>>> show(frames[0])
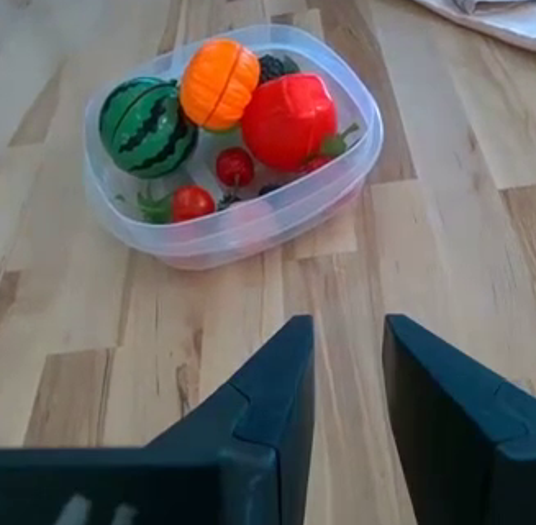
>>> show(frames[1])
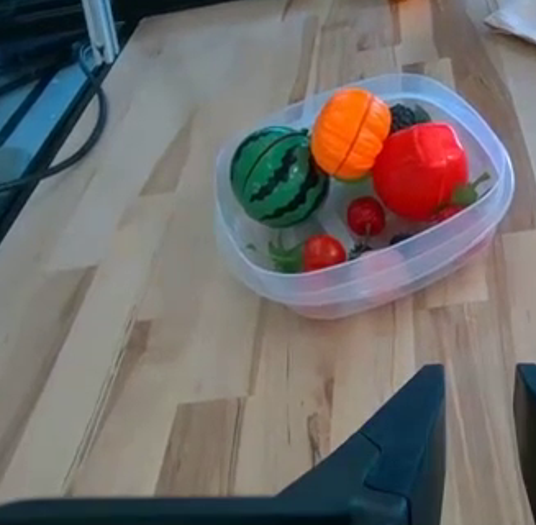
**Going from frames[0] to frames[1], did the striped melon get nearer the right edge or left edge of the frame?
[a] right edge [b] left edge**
[a]

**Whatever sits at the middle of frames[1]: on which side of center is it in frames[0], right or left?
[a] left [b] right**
[a]

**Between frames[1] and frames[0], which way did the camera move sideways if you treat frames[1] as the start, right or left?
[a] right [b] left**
[a]

